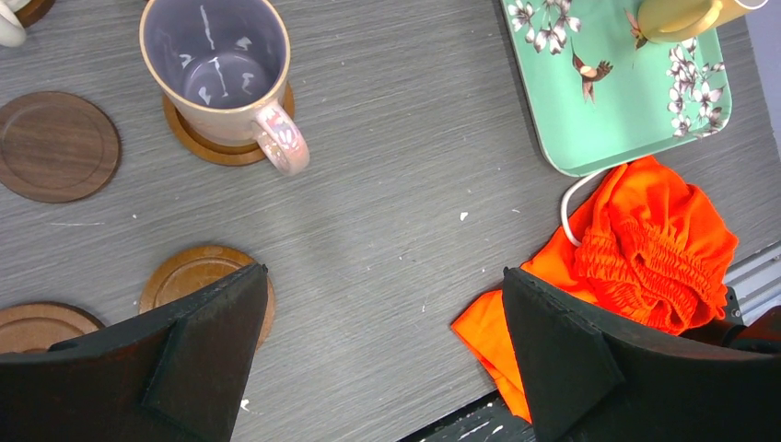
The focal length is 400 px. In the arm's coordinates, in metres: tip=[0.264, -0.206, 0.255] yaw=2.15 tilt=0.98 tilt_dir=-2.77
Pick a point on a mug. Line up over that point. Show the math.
Mug: pixel (215, 41)
Going straight down, the gripper lands at: (311, 260)
Offset right in the image ~ -0.084 m
Offset up in the image ~ 0.175 m
Image right, in the arm's axes = (cos(yaw), sin(yaw)) = (cos(2.15), sin(2.15)) = (-0.547, 0.837)
Image up, in the arm's axes = (-sin(yaw), cos(yaw)) = (-0.837, -0.547)
Move = offset right * image right + offset up * image up = -0.084 * (-0.547, 0.837) + 0.175 * (-0.837, -0.547) = (-0.101, -0.166) m
Target = tip + move = (0.264, -0.206) + (-0.101, -0.166) = (0.163, -0.372) m
Distance to move = sqrt((-0.101)**2 + (-0.166)**2) = 0.194 m
Lined up already (within 0.02 m)? 0.194 >= 0.02, so no
